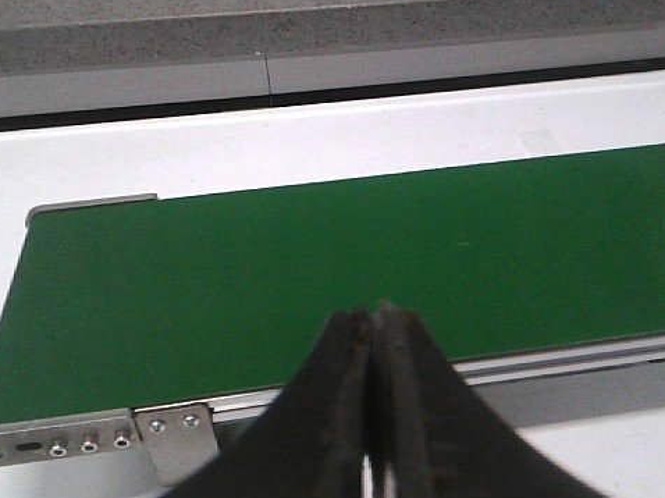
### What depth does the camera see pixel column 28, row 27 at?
550mm

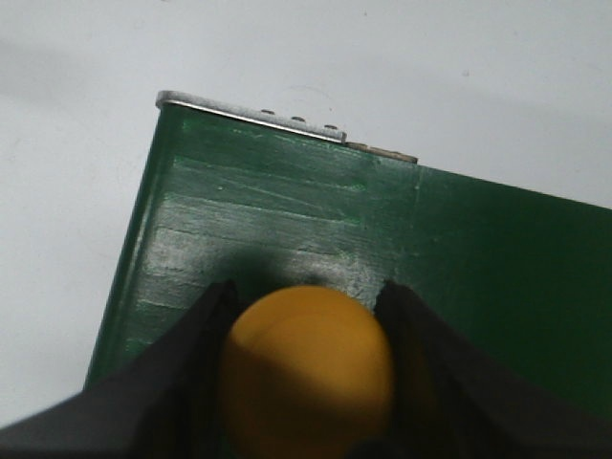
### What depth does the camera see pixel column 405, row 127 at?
278mm

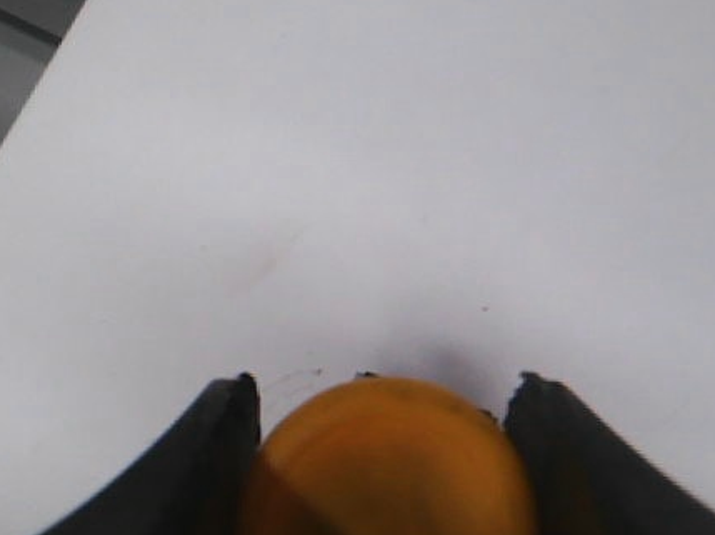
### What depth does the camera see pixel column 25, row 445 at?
184mm

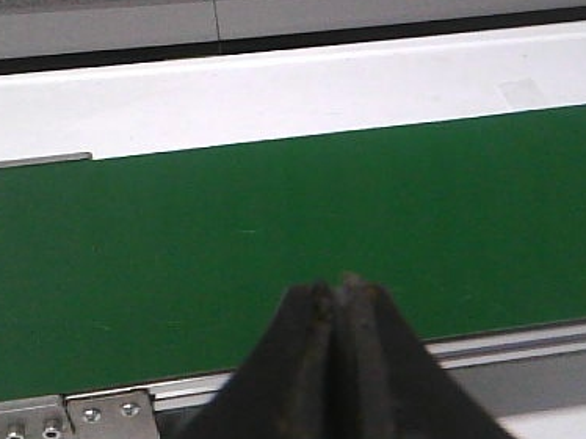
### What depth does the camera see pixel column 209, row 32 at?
619mm

